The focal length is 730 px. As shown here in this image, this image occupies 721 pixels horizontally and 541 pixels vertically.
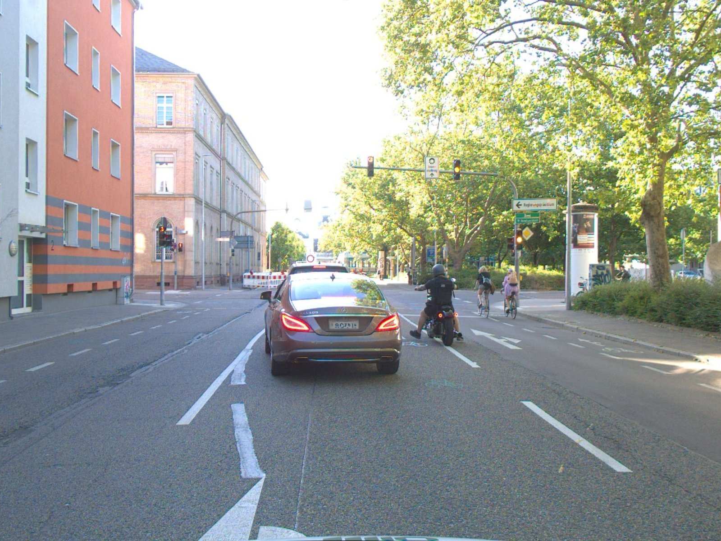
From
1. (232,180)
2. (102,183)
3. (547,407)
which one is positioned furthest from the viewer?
(232,180)

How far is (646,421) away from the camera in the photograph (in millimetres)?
7721

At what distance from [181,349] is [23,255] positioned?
31.2 ft

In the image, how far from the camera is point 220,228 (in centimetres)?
5990

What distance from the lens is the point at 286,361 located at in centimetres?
1007

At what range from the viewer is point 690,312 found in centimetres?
1807

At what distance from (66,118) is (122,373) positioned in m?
15.3

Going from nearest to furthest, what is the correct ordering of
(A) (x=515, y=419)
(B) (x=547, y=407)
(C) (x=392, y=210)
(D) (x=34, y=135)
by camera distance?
(A) (x=515, y=419) < (B) (x=547, y=407) < (D) (x=34, y=135) < (C) (x=392, y=210)

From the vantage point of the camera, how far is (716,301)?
17.0 meters

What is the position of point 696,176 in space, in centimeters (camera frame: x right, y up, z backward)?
(1113, 297, -2439)

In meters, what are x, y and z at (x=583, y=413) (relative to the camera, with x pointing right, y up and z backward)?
(2.41, -1.48, -7.96)

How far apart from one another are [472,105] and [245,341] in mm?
12447

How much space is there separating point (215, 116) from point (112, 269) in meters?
30.9

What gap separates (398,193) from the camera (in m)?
60.3

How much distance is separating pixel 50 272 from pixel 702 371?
17.9m

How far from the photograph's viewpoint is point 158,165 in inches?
1903

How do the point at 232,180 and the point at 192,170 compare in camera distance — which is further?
the point at 232,180

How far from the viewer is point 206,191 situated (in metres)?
53.4

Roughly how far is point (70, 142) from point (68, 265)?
4047 mm

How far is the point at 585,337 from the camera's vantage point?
57.5ft

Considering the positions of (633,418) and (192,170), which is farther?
(192,170)

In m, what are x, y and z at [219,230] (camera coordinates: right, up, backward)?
(-11.57, 3.12, -59.34)

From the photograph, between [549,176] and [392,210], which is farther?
[392,210]
